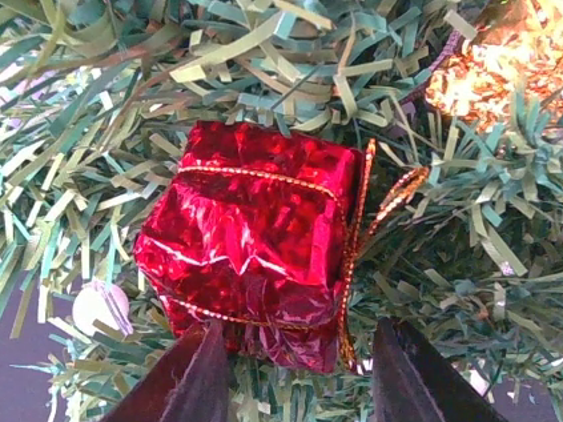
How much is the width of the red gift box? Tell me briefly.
I'd estimate 1.3 inches.

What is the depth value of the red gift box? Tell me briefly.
About 3.2 inches.

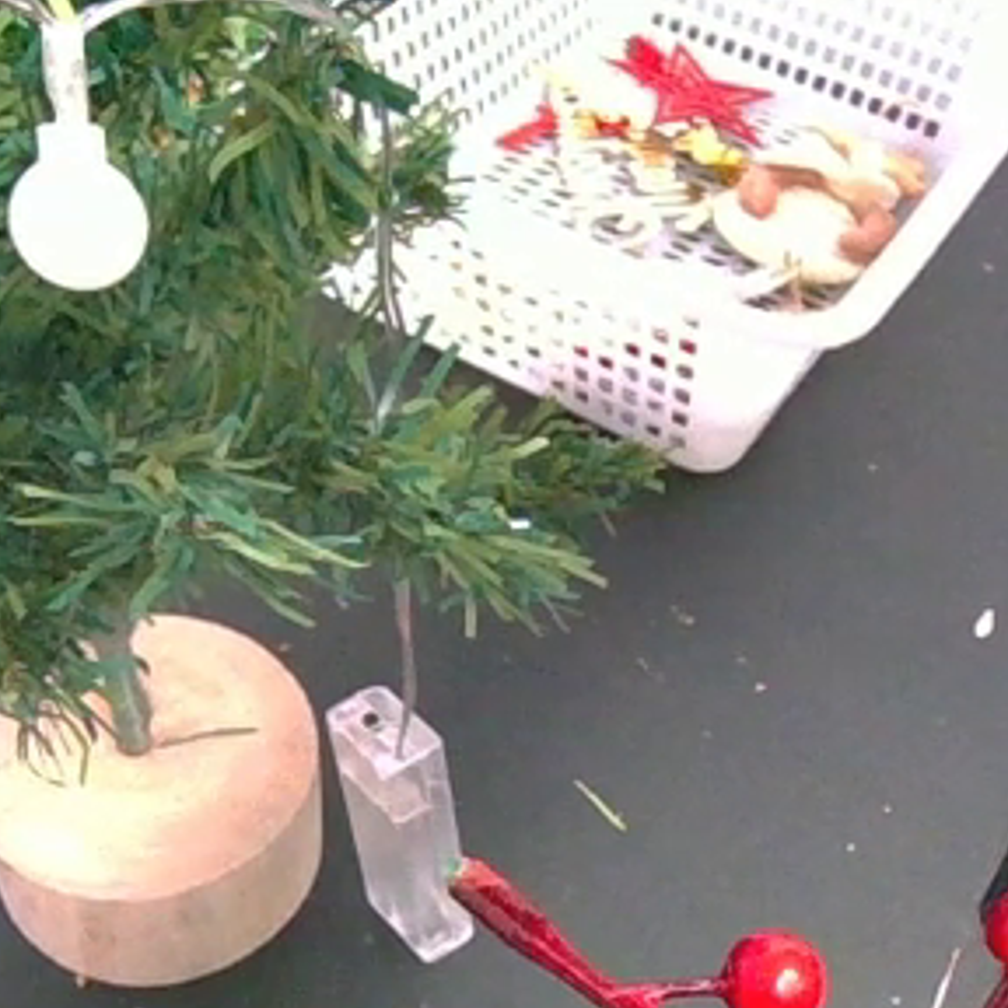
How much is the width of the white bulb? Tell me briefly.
I'd estimate 0.6 inches.

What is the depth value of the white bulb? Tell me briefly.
About 6.2 inches.

